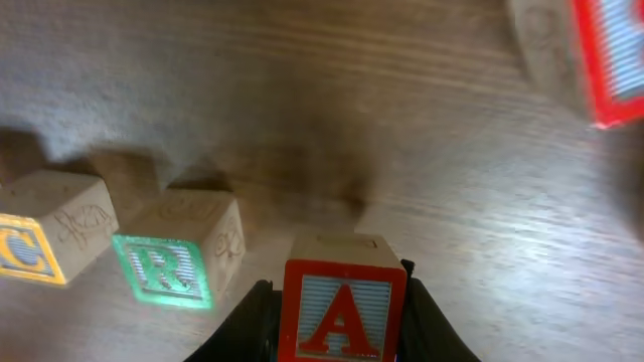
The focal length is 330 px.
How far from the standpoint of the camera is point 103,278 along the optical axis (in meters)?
0.162

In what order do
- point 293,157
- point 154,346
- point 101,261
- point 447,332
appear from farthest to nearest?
point 154,346, point 101,261, point 293,157, point 447,332

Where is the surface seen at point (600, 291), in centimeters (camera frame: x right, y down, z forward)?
(10.3, 4.1, 11.9)

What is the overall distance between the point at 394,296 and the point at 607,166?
0.077 meters

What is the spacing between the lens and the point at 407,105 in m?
0.098

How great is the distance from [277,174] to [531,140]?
0.268ft

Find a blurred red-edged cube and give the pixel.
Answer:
(609, 60)

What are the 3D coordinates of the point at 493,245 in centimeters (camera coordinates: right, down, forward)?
(6.3, 2.4, 11.7)

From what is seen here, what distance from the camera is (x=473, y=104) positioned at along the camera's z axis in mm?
95

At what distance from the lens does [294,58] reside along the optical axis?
0.097 m

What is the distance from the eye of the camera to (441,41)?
0.089 meters

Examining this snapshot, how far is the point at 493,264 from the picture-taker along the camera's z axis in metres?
0.121

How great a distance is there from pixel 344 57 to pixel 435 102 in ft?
0.097

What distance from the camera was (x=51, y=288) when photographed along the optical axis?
17.3 cm

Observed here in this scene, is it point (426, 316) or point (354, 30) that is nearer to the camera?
point (426, 316)

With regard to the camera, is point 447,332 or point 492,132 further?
point 492,132

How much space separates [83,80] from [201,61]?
46mm

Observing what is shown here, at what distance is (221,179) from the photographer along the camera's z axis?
0.122 m
